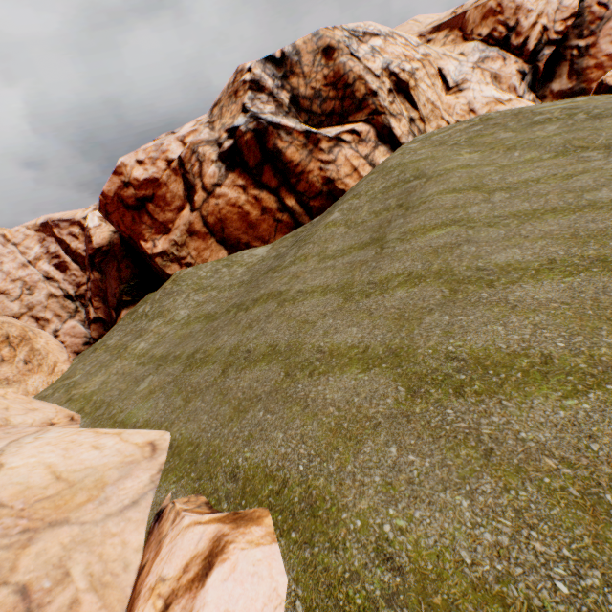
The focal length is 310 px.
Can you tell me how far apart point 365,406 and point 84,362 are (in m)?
22.0

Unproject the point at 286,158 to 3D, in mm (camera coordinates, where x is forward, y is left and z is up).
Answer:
(22656, 1451, 10939)

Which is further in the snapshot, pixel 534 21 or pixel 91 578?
pixel 534 21

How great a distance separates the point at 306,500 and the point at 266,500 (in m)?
0.74

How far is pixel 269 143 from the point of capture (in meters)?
22.5

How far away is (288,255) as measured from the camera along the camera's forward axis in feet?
55.7

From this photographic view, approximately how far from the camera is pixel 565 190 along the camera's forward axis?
9039mm

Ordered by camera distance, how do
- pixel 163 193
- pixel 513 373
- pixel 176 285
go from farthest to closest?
pixel 163 193 > pixel 176 285 > pixel 513 373

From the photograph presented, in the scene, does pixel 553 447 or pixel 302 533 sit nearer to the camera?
pixel 553 447

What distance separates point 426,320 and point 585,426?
3.21 m

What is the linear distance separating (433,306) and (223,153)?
73.2 ft

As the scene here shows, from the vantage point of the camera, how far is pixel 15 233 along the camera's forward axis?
49.1m

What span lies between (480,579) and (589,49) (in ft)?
172

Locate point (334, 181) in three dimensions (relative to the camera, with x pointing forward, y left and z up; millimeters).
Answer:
(23031, -2123, 9392)

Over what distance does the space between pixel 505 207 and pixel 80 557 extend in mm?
12967

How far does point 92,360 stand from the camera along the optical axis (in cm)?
1973

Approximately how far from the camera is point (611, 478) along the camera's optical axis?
9.71 feet

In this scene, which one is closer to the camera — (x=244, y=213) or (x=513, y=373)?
(x=513, y=373)

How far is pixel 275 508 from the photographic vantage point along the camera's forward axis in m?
4.30

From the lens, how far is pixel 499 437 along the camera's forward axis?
3.73 m

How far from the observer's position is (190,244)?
24.9 metres

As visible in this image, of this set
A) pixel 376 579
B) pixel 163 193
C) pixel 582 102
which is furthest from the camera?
pixel 163 193

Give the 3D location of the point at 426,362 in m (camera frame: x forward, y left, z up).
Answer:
(5.36, -2.10, -1.00)
